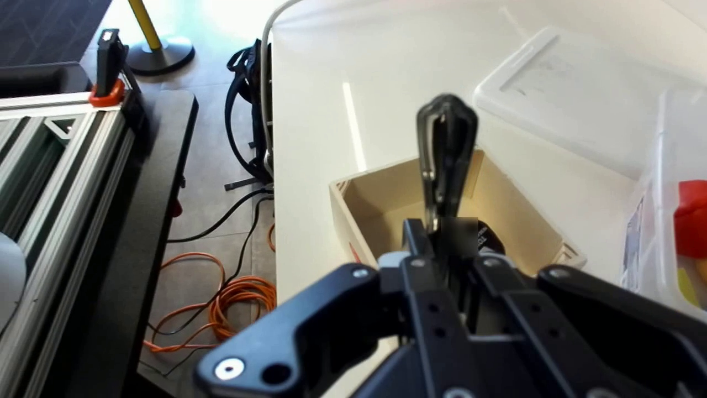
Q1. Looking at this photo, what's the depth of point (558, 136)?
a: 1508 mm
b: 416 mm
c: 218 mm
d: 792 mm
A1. b

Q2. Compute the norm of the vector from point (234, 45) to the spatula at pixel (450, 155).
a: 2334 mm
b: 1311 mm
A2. a

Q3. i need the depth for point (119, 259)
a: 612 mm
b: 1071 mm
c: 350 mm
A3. c

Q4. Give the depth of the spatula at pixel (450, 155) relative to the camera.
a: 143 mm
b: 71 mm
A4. a

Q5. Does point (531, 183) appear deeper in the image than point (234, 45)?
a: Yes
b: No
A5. b

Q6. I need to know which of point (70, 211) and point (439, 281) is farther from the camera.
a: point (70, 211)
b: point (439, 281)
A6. a

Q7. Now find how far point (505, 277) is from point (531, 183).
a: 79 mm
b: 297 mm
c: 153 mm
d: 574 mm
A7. b

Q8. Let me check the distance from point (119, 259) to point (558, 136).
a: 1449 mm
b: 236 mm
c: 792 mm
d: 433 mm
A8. d

